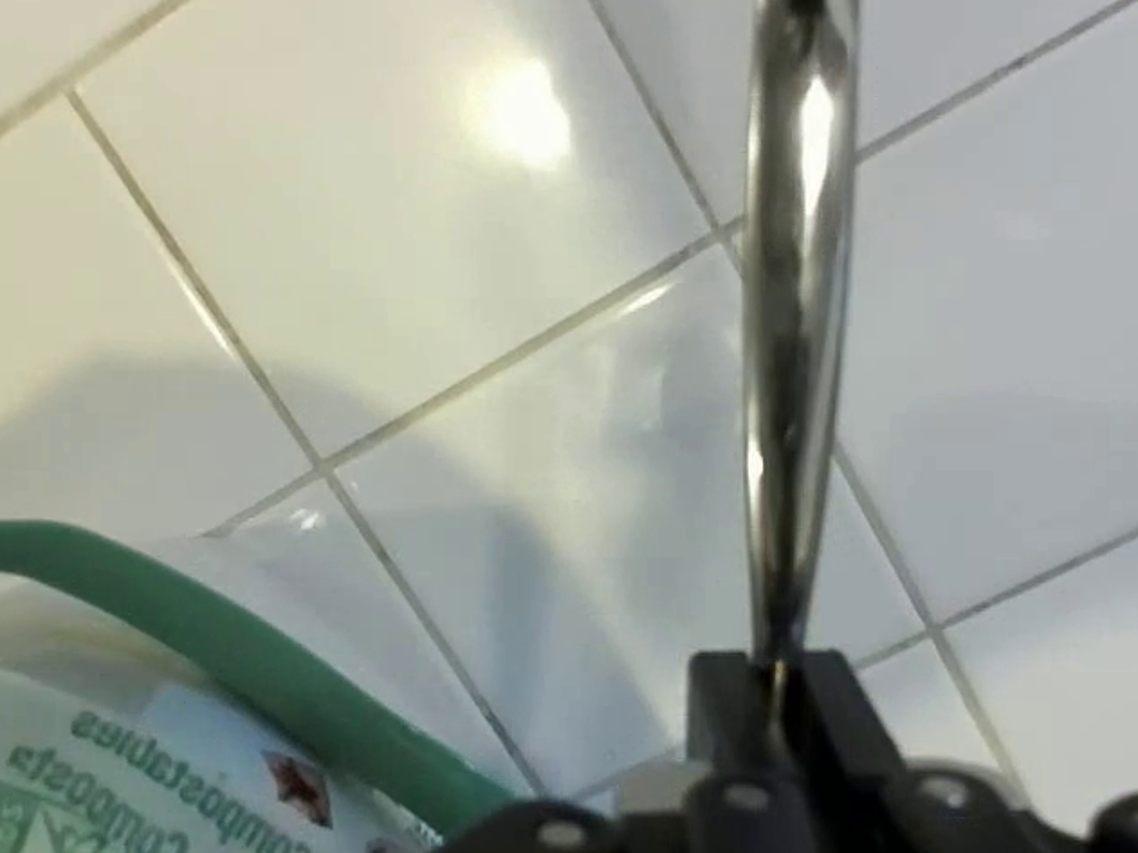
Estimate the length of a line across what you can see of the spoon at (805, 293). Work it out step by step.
Actual span ≈ 1.2 cm
Opposite edges: (743, 290), (846, 295)
Apparent span = √((846 - 743)² + (295 - 290)²) = 103 px
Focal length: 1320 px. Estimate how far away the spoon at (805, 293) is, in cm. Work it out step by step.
Distance from the camera = focal length × actual span / apparent span = 1320 × 1.2 / 103 = 15.4 cm
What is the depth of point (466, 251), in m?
0.310
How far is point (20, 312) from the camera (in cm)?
32.4
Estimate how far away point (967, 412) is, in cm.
31.5
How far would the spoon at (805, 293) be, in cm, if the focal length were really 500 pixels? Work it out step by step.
Distance from the camera = focal length × actual span / apparent span = 500 × 1.2 / 103 = 5.8 cm
